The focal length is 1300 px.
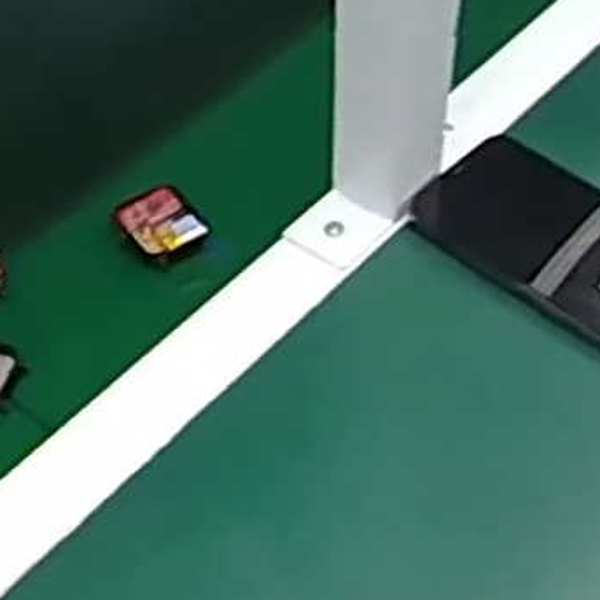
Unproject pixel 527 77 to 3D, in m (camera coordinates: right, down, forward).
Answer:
(0.255, -0.250, 1.471)

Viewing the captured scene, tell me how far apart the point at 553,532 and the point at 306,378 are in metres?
0.120

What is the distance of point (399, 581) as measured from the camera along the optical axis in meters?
0.505

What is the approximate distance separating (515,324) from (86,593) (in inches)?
8.81

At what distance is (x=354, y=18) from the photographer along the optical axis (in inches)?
22.19

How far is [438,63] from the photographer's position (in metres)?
0.573

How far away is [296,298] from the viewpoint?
60.4cm

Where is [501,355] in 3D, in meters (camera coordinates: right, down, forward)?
(0.089, 0.025, 0.573)

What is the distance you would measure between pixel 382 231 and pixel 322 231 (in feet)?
0.095

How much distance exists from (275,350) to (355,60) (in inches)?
5.31

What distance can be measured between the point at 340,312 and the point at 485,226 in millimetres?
93

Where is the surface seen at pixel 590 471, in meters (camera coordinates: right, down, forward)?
(0.120, 0.071, 0.536)

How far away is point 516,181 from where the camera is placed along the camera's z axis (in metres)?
0.641

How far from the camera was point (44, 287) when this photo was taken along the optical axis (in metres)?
0.613

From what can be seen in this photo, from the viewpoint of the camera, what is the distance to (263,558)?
1.663 ft

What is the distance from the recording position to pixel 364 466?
1.754 feet

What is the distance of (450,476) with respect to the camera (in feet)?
1.761
